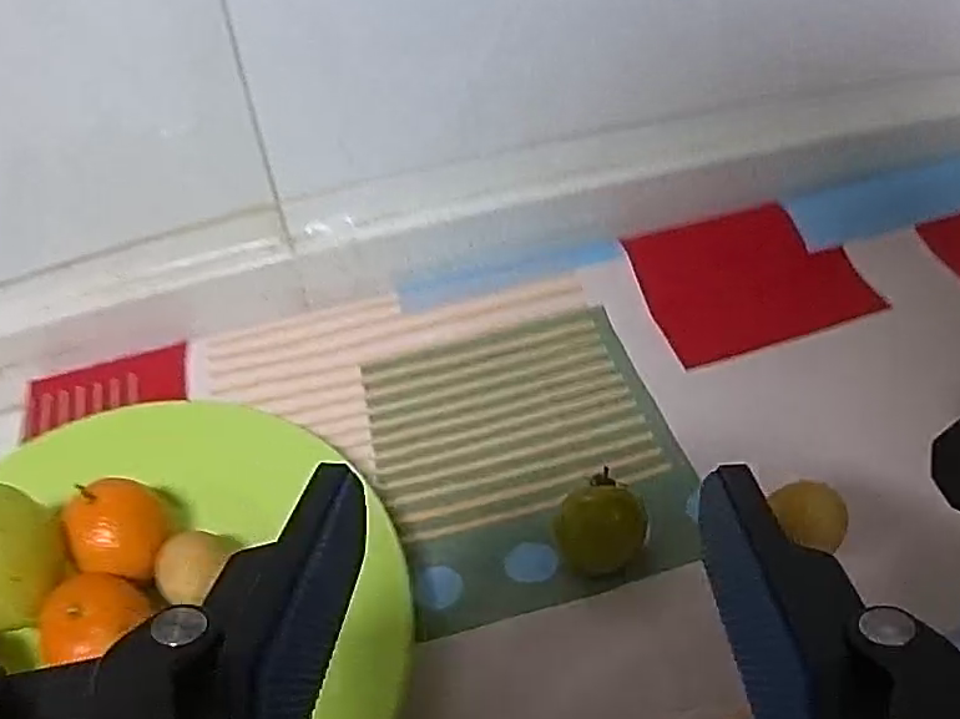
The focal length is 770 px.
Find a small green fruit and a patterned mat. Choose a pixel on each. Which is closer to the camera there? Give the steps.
Small green fruit: at (600, 526), depth: about 21.8 cm
Patterned mat: at (516, 399), depth: about 29.4 cm
Depths: 21.8 < 29.4
Closer to the camera: small green fruit
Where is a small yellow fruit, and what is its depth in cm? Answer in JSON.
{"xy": [812, 514], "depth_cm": 20.9}
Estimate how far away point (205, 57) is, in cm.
28.5
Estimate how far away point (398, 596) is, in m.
0.205
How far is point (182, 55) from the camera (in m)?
0.281
